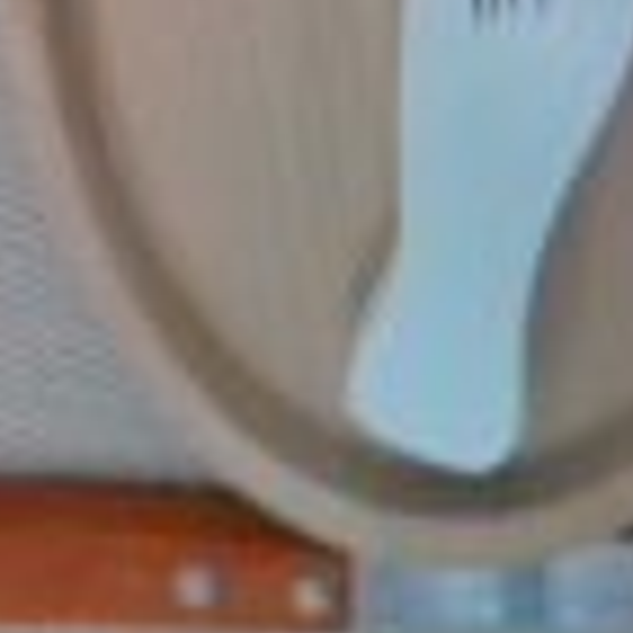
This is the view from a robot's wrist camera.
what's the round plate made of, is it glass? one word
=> Wood
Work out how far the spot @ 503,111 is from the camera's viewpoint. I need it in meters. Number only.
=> 0.14
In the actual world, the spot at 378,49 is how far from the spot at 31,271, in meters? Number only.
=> 0.06
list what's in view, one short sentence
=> There's a round wooden plate, a pale blue flat piece with a flared end, an orange-brown handle with two rivets, and a textured light grey surface.
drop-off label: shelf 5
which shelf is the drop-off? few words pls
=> shelf 5
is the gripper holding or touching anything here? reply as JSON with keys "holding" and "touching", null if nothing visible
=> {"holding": null, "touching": null}
